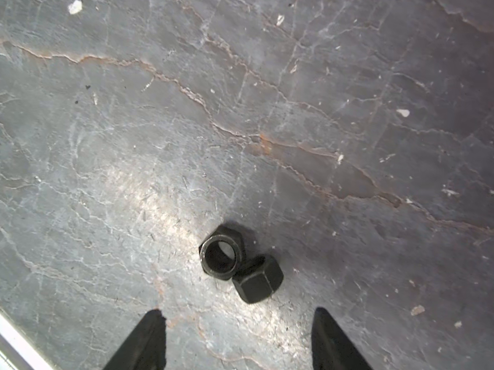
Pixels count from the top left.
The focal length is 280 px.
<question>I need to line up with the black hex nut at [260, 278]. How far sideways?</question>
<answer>Roughly 1.1 centimetres to the right.</answer>
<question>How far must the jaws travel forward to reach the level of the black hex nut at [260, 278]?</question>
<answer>I'd say 2.9 centimetres.</answer>
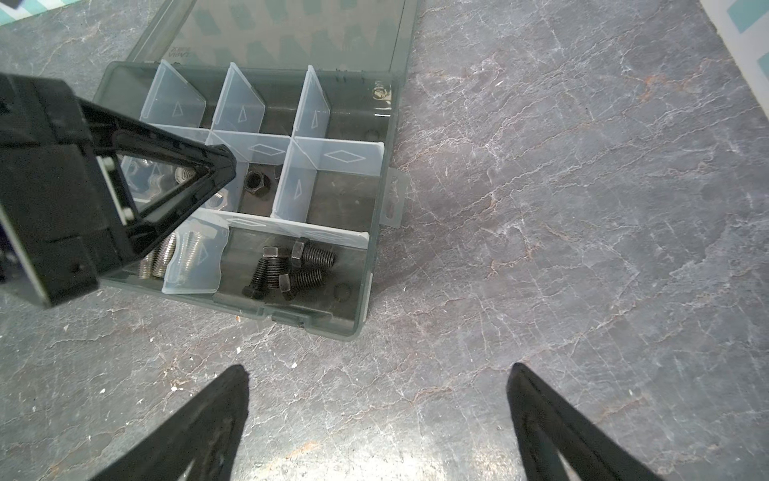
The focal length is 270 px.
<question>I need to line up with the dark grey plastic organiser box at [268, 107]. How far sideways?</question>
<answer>Roughly 11.2 centimetres to the left.</answer>
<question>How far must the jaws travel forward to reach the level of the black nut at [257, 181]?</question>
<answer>I'd say 19.9 centimetres.</answer>
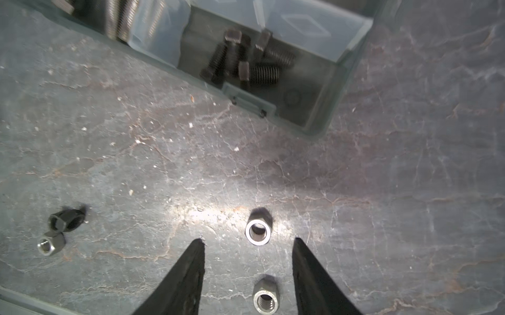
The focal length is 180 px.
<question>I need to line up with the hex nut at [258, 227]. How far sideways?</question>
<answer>Roughly 1.2 centimetres to the right.</answer>
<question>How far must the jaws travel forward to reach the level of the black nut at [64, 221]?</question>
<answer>I'd say 8.0 centimetres.</answer>
